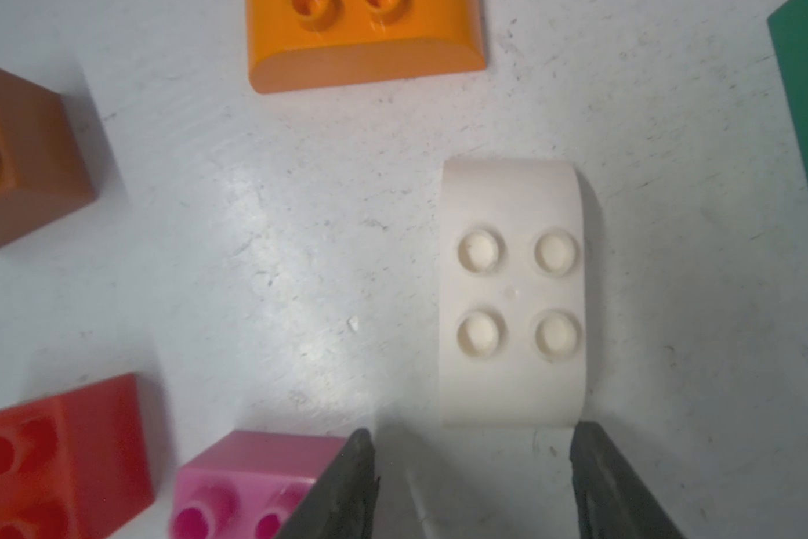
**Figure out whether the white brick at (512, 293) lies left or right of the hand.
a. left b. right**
b

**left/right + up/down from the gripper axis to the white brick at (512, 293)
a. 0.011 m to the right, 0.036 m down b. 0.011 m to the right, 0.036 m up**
b

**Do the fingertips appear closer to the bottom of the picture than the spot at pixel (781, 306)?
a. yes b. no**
a

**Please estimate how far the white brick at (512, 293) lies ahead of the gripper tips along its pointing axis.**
0.008 m

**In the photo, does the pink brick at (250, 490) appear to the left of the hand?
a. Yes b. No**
a

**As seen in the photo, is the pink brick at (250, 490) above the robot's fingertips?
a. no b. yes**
a

